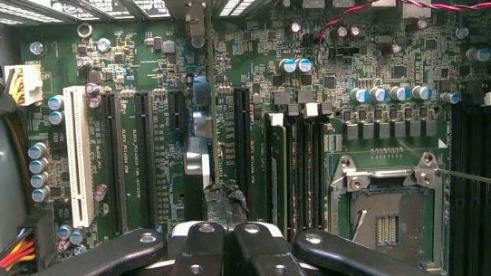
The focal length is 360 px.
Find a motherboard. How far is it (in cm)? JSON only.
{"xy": [325, 131], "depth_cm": 23.0}
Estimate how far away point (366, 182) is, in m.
0.229
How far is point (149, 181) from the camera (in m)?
0.228
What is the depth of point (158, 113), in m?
0.226
